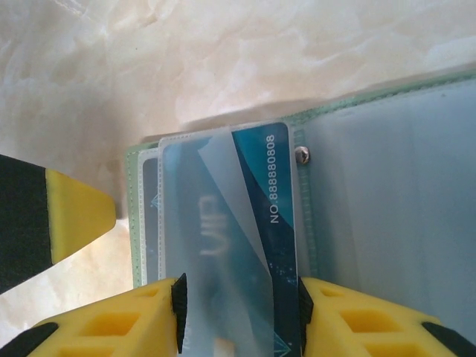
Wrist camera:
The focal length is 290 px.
In the left-right direction, how far is the dark blue credit card at <277, 216> from the fingers in cm? Use a full sentence.
=> The horizontal offset in the image from the tool tip to the dark blue credit card at <277, 216> is 1.2 cm right.
In this image, how far are the gripper's fingertips from the card holder at <387, 186> in cm? Reply in plain English.
=> Straight-line range from the fingertips to the card holder at <387, 186>: 5.7 cm.
in the cam frame, jaws up or down toward the dark blue credit card at <277, 216>
Use a full sentence.
=> For the fingers to point right at the dark blue credit card at <277, 216>, the wrist-cam view says move up.
